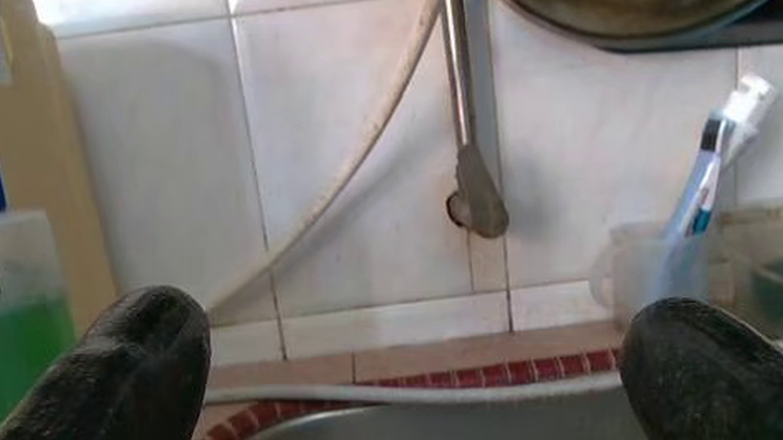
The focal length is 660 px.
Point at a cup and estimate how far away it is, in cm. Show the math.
Location: (646, 268)
Endpoints: (591, 276), (709, 276)
Apparent size = 709 - 591 = 118 px
Real size ≈ 8.6 cm
Distance = focal length · real size / apparent size = 660 · 8.6 / 118 = 48.1 cm
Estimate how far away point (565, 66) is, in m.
0.514
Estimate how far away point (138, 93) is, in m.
0.508
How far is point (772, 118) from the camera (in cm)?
53.0
